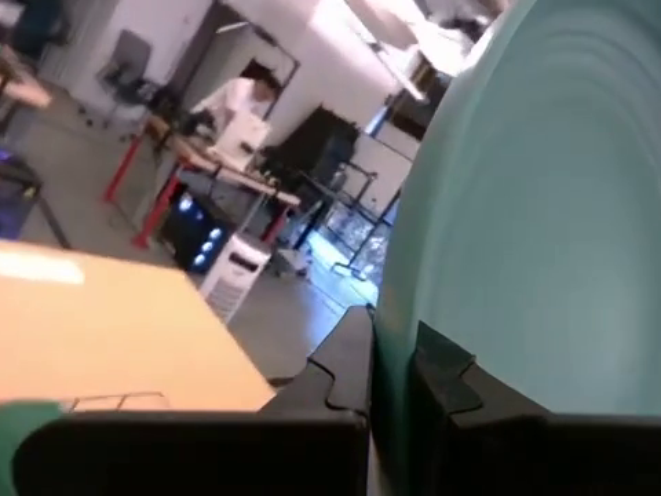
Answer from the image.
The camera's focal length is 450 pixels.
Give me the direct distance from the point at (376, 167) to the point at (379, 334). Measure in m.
Estimated: 4.78m.
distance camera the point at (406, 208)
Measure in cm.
Maybe 9cm.
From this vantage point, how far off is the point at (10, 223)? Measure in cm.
Roughly 202cm from the viewpoint.
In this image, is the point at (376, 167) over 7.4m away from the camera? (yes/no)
No
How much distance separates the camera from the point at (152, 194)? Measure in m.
Approximately 3.29m.
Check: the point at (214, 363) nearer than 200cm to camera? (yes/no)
Yes
